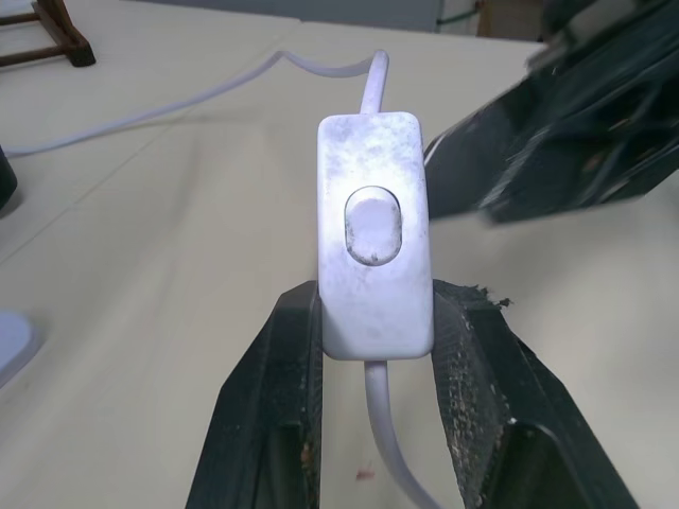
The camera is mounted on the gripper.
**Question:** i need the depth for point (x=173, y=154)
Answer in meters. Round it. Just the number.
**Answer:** 0.32

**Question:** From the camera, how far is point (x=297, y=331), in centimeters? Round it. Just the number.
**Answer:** 7

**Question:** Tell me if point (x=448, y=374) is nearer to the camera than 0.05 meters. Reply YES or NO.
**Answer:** NO

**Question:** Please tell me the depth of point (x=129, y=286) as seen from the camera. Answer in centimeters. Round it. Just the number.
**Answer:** 23

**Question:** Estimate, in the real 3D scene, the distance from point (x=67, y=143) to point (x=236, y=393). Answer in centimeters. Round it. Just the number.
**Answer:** 36

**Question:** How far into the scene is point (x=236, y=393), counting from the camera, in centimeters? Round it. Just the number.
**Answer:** 6

